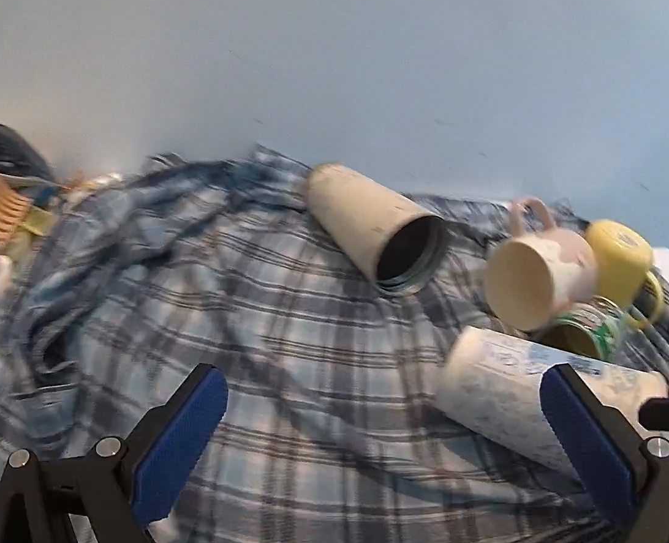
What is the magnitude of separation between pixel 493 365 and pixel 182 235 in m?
0.307

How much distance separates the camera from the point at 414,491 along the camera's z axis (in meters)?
0.189

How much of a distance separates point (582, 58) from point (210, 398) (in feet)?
2.131

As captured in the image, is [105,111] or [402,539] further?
[105,111]

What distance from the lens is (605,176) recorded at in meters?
0.570

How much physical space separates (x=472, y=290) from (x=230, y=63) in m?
0.390

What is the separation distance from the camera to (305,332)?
0.298 m

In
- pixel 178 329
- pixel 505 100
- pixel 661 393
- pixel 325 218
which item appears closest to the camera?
pixel 661 393

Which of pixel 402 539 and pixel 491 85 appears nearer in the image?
pixel 402 539

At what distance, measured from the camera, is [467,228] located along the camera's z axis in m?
0.439

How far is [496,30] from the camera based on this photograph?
1.328 feet

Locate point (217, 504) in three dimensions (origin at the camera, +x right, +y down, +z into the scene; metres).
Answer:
(-0.070, 0.130, 0.176)

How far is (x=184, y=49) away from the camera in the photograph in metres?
0.383

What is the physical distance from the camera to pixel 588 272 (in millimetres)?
289

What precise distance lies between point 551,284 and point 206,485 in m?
0.286

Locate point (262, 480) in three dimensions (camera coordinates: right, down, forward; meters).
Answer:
(-0.045, 0.121, 0.193)

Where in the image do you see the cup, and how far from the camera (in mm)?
(507,408), 187 mm

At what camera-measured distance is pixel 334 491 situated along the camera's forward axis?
19.1cm
